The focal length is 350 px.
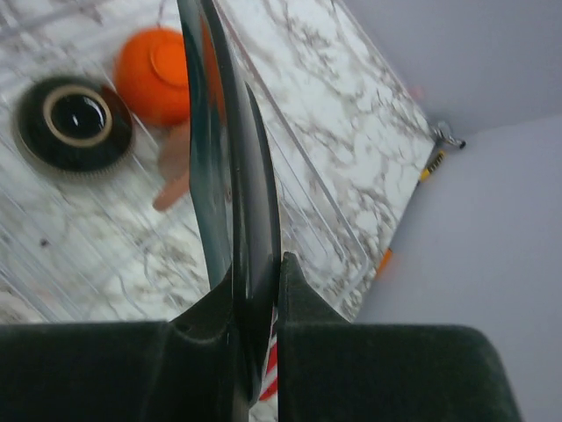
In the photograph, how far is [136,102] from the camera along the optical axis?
371 mm

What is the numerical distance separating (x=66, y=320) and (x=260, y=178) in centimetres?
36.9

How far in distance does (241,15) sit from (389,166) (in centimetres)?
36.4

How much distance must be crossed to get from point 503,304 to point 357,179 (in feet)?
0.945

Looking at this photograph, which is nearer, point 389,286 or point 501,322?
point 501,322

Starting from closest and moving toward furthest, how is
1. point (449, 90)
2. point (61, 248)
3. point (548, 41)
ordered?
1. point (61, 248)
2. point (548, 41)
3. point (449, 90)

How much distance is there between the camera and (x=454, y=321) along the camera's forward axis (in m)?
0.499

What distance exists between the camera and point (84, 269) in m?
0.386

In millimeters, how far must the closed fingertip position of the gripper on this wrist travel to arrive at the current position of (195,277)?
329

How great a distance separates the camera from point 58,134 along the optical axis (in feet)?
0.992

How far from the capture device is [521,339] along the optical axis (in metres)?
0.424

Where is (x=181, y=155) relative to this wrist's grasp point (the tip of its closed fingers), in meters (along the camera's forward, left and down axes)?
(0.194, 0.096, -0.077)

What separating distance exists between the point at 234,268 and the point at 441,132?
2.350ft

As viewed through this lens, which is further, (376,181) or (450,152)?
(450,152)

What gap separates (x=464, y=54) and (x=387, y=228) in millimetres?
324

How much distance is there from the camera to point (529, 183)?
0.546m

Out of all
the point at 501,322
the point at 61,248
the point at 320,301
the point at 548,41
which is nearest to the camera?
the point at 320,301

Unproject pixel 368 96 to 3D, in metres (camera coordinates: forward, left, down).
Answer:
(0.628, -0.155, -0.213)

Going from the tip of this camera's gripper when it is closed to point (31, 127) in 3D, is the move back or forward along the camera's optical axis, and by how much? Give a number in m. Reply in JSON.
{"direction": "forward", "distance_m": 0.155}

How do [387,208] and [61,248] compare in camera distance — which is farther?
[387,208]

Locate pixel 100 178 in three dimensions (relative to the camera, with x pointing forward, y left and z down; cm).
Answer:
(39.6, 21.1, -4.0)

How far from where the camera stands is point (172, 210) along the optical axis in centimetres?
43.8

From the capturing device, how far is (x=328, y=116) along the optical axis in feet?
1.893

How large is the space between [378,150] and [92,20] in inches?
18.88

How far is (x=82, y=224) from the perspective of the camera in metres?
0.385

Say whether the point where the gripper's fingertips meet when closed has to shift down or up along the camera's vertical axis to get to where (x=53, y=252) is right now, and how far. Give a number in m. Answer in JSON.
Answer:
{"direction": "down", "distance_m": 0.023}

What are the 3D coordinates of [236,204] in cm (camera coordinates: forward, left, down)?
(10.7, 1.4, -0.3)
